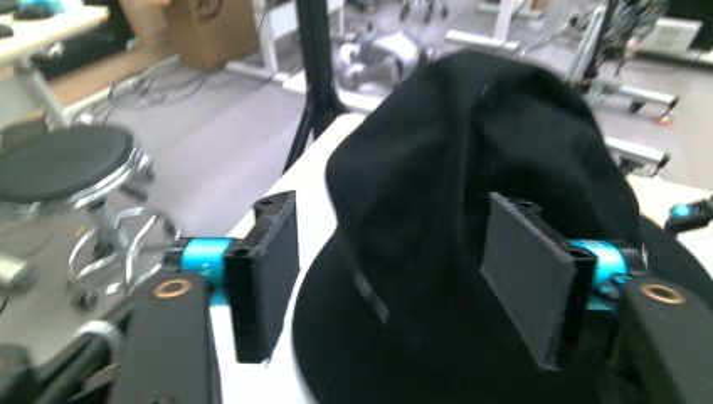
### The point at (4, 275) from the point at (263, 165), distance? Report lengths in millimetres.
915 mm

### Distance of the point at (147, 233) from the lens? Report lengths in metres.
1.238 m

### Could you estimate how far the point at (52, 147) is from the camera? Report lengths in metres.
0.890 m

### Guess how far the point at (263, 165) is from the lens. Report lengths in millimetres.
1588 mm

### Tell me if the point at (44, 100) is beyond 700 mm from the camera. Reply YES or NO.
YES

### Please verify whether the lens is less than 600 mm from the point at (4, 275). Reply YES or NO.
NO

